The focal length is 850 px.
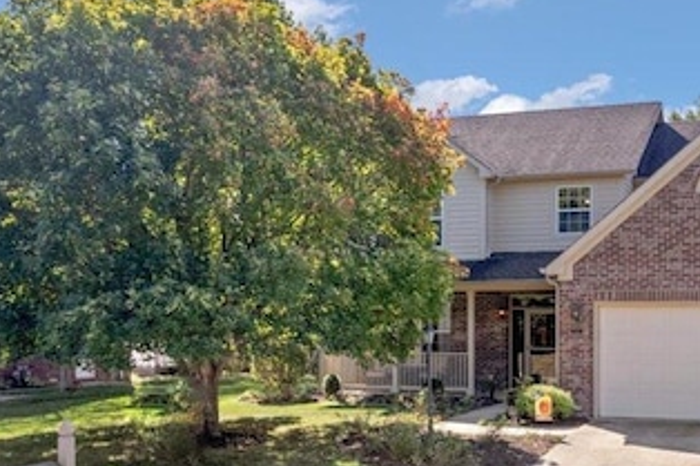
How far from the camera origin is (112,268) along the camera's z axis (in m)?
10.6

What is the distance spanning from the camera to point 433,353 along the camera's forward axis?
19.9m

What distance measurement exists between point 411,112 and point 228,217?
3828mm

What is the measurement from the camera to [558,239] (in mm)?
19732

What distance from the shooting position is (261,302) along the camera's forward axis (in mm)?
10453

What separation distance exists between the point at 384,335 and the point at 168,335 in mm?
4174

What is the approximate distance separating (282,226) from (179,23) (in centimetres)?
286

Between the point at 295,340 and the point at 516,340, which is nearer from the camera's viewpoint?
the point at 295,340

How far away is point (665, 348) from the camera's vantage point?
14737 mm

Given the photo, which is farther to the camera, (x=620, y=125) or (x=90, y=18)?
(x=620, y=125)

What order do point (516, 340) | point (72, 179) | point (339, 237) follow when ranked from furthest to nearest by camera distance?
point (516, 340) → point (339, 237) → point (72, 179)

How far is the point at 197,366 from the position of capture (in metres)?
12.7

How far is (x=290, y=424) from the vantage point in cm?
1547

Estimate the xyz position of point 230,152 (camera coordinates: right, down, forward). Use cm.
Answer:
(-140, -95, 1069)

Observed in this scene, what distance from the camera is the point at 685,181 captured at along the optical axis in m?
14.6

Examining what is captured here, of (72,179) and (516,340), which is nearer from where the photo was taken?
(72,179)

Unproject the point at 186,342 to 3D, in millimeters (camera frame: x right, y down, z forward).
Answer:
(-1835, 1265, 10062)

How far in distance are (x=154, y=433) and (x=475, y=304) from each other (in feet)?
28.8

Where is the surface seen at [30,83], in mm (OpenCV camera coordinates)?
(-3640, -1705, 10718)

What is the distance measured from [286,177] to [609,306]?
726 centimetres

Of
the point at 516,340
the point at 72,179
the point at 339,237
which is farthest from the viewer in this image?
the point at 516,340

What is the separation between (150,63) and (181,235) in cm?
214

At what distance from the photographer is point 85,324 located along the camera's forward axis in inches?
398
